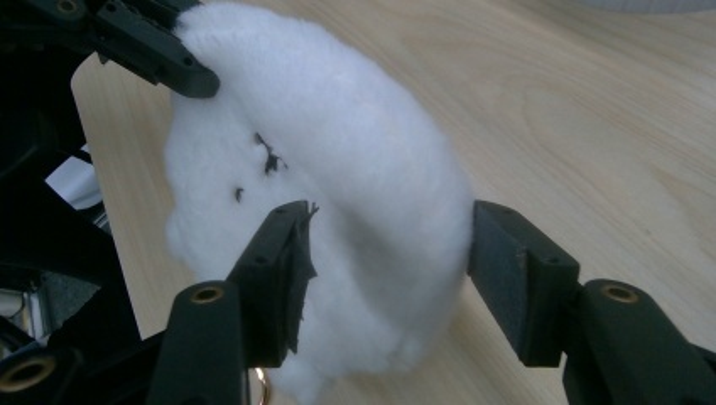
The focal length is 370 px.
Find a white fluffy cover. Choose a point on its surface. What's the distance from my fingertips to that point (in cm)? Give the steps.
Where the fingertips would meet: at (386, 230), depth ≈ 11.2 cm
White fluffy cover: at (358, 144), depth ≈ 10.8 cm
Forward = object depth − fingertip depth = 10.8 − 11.2 = -0.4 cm
Right of the fingertips ≈ -0.8 cm
Down from the fingertips ≈ -2.6 cm
Distance = √(forward² + right² + down²) = √((-0.4)² + (-0.8)² + (-2.6)²) = 2.7 cm
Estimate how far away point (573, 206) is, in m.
0.16
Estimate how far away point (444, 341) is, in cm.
16.3
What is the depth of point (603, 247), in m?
0.15
